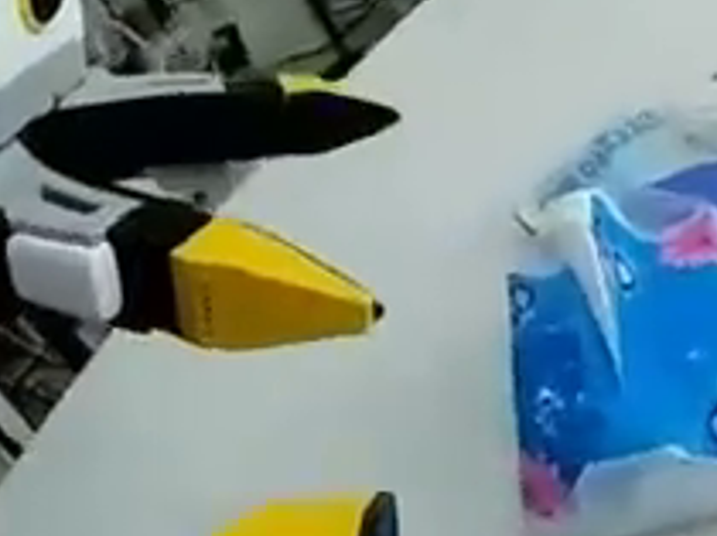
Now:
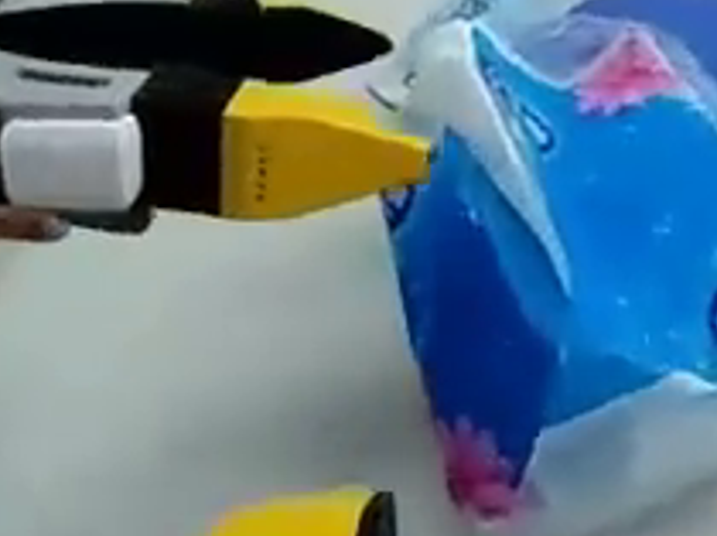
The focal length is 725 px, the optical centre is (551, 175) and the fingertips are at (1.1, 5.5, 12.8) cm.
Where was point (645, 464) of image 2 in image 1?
[647, 501]
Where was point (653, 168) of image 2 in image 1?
[697, 313]
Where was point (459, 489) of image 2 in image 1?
[529, 492]
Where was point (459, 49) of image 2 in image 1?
[579, 213]
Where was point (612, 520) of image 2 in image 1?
[628, 533]
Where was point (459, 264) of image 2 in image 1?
[554, 351]
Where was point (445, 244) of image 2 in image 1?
[548, 336]
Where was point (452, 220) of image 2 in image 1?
[555, 323]
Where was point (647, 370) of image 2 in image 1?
[655, 440]
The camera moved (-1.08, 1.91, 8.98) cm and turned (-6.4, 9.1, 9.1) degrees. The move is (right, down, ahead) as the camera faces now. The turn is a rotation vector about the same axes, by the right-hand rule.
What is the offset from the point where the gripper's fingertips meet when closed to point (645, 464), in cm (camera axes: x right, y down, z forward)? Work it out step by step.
Match in image 1: (647, 501)
Lens distortion: too large to triangulate
Depth by eye ≈ 14.3 cm
Right of the camera ≈ 2.0 cm
Down from the camera ≈ 6.1 cm
Offset = (right, down, depth) − fingertips = (2.0, 6.1, 14.3) − (1.1, 5.5, 12.8) = (0.9, 0.6, 1.5) cm
Between the fingers? no
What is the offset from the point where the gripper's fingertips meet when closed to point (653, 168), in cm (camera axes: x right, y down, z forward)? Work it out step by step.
Match in image 1: (697, 313)
Lens distortion: small
With the camera's turn undone = (697, 313) rotated by (6.4, -9.1, -9.1) degrees = (592, 214)
Shift in x = 592 − 653 = -61 px
Pixels from centre = 592 − 551 = 41 px
Depth = (focal length × move right − pixels from centre × move ahead) / shift = (725 × (-1.08) − 41 × 8.98) / (-61) = (-783 − 368.18) / (-61) = -1151.18 / (-61) = 18.9 cm
Right of the camera = (x − centre x) × depth / focal length = (653 − 551) × 18.9 / 725 = 2.7 cm
Down from the camera = (y − centre y) × depth / focal length = (168 − 175) × 18.9 / 725 = -0.2 cm
Offset = (right, down, depth) − fingertips = (2.7, -0.2, 18.9) − (1.1, 5.5, 12.8) = (1.6, -5.7, 6.1) cm
Between the fingers? no
